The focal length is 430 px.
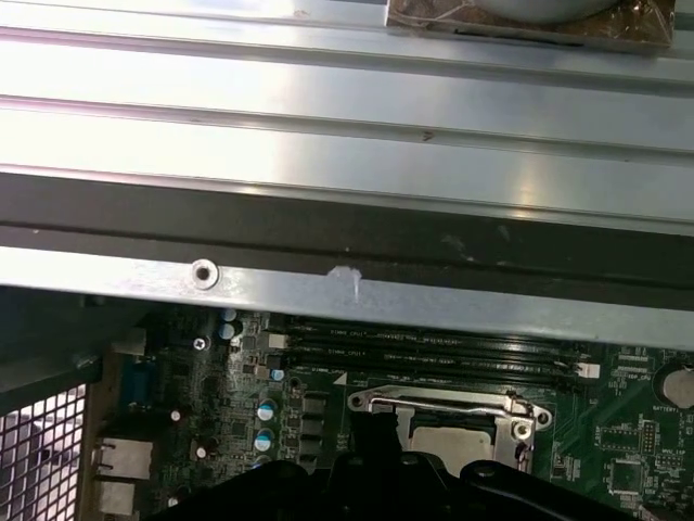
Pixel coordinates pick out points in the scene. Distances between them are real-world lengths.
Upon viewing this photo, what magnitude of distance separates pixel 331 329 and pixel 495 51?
0.18 metres

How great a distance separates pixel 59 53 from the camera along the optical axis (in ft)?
0.80

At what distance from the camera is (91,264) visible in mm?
70

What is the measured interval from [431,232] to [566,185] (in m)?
0.21

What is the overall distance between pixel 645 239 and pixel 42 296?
13.5cm

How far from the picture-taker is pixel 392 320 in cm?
7.0

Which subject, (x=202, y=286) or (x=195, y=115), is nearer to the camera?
(x=202, y=286)

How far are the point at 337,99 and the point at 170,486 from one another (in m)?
0.23

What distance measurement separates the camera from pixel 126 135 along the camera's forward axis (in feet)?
0.80

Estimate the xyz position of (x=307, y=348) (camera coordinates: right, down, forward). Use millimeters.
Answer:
(-18, 42, 215)

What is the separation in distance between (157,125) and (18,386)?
0.16m

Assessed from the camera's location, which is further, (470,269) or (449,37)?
(449,37)

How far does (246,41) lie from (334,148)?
3.10 inches

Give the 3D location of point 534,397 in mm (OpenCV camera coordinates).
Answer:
(96, 67, 216)

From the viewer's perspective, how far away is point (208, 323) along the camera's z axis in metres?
0.22

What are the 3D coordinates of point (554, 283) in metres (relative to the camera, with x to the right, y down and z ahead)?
(0.034, 0.003, 0.069)

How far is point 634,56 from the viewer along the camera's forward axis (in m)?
0.24

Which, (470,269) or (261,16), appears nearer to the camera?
(470,269)

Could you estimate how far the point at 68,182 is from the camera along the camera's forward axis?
0.07m

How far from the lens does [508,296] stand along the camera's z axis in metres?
0.07

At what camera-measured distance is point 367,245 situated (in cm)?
6.9
